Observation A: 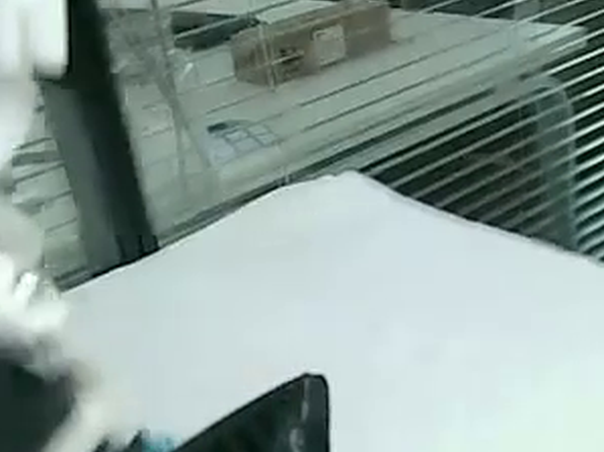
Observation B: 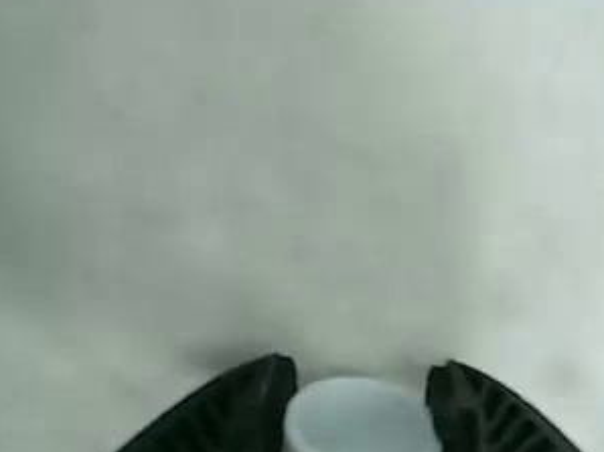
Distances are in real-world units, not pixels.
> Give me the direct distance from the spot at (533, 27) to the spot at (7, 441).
10.7 cm
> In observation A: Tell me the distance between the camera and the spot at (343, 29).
85.6 cm
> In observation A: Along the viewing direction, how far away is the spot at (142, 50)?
74.1 cm
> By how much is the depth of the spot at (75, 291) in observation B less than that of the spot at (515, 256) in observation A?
48.5 cm
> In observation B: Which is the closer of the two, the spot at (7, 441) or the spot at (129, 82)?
The spot at (129, 82)
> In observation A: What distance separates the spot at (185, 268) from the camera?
70.7 cm
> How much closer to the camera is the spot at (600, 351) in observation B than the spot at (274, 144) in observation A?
69.8 cm
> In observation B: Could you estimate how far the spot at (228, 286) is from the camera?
14.3 cm
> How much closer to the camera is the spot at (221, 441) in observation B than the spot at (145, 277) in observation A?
59.6 cm
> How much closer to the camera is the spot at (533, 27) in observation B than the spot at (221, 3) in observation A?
65.1 cm
